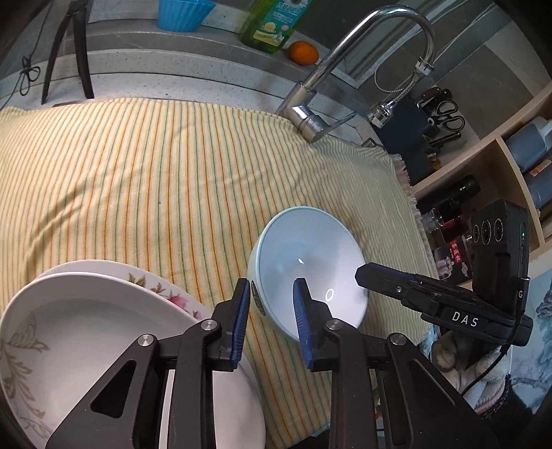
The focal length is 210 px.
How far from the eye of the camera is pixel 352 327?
0.075 m

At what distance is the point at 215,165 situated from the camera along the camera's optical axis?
0.210 metres

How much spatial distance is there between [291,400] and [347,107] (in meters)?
0.636

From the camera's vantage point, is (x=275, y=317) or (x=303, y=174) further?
(x=303, y=174)

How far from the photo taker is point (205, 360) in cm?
6.0

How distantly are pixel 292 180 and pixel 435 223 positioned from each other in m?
0.437

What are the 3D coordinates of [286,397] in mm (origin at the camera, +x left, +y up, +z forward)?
(-13, -153, 150)

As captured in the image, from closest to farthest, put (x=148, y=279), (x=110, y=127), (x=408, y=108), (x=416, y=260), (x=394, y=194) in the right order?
1. (x=148, y=279)
2. (x=110, y=127)
3. (x=416, y=260)
4. (x=394, y=194)
5. (x=408, y=108)

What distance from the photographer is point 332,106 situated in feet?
1.575

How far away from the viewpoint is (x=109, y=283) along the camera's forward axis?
8.3cm

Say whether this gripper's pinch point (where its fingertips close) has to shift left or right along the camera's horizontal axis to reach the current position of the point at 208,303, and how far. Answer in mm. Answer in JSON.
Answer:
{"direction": "left", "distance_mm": 50}

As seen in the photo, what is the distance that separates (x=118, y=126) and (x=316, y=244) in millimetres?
245

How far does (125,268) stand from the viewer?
11.0cm

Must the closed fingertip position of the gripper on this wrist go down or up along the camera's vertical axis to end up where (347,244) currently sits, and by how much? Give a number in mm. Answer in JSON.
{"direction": "up", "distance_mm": 21}

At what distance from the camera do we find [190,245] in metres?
0.166

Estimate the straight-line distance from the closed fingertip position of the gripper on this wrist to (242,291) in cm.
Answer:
2.9

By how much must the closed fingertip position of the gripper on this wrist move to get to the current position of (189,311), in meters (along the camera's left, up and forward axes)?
(0.053, -0.018, -0.008)

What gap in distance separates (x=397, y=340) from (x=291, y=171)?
23.5cm

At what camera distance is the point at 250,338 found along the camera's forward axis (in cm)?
16.0

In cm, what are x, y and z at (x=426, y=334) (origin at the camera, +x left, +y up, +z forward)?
(-31.6, -21.5, 31.1)

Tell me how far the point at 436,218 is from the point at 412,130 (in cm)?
25.1

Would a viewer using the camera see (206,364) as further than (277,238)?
No

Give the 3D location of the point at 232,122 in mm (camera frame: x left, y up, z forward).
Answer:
(54, 143, 256)

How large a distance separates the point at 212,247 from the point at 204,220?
0.081ft

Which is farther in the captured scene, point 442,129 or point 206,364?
point 442,129

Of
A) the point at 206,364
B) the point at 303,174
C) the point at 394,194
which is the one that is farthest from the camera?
the point at 394,194

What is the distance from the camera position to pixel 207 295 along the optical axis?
15.7 centimetres
